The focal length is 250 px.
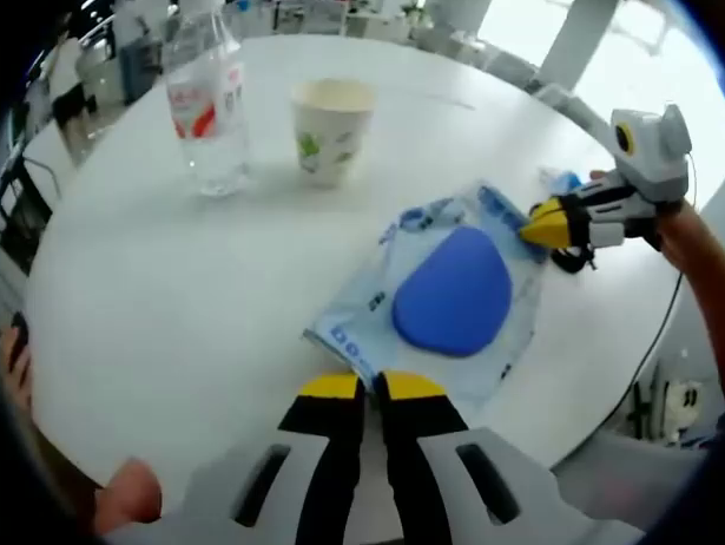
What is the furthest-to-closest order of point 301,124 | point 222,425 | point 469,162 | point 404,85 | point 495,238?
point 404,85
point 469,162
point 495,238
point 301,124
point 222,425

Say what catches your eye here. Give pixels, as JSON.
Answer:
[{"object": "clear packet", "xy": [448, 301]}]

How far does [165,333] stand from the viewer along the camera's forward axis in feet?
0.43

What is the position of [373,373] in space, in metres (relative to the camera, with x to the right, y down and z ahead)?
(0.005, 0.051, 0.120)

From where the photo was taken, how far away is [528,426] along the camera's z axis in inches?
5.46

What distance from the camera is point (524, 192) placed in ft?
0.91

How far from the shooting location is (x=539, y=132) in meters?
0.46

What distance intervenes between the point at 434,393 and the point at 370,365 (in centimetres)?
4.2

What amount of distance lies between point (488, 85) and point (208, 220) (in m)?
0.91

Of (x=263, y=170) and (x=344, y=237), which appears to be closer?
(x=344, y=237)

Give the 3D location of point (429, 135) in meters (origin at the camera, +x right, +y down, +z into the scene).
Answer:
(0.090, -0.186, 0.295)

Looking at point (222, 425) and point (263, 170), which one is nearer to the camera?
point (222, 425)

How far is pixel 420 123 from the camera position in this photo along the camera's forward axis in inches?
12.10

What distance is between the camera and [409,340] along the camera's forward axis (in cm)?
13.8

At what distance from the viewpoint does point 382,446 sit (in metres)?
0.12

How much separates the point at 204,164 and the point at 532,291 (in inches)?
11.60

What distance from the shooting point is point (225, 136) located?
0.476ft

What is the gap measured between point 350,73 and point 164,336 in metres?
0.51
